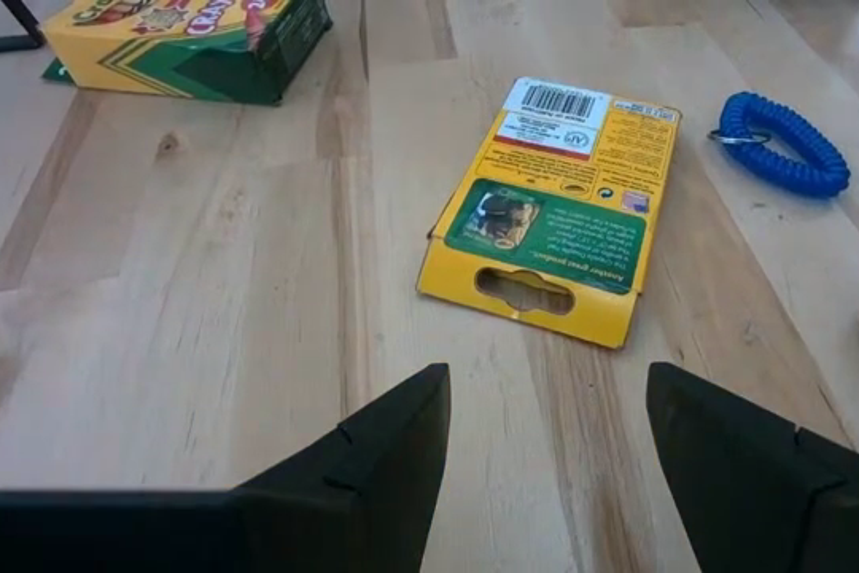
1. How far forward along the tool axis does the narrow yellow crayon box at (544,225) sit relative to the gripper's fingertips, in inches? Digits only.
2.9
